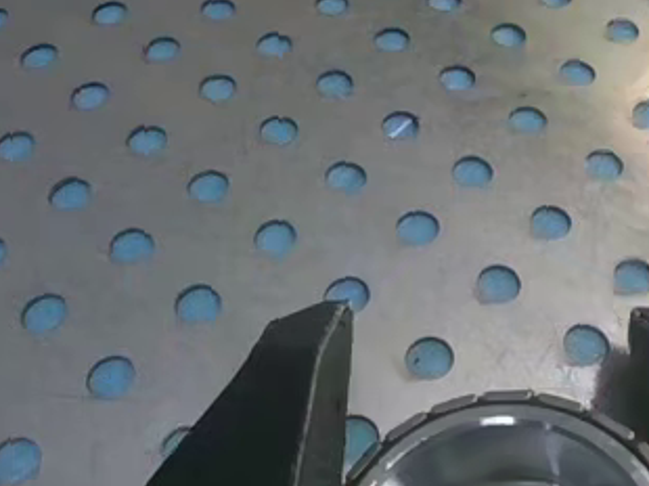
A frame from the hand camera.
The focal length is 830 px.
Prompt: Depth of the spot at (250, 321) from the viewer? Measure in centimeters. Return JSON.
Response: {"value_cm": 12.8}

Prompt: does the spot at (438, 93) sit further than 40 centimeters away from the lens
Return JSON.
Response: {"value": false}

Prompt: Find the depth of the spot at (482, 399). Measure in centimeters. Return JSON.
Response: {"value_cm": 8.9}

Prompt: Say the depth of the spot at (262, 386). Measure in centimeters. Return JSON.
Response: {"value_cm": 8.8}

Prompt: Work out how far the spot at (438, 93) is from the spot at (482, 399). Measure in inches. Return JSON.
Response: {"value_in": 3.0}

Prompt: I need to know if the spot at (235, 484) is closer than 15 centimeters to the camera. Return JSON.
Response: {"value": true}

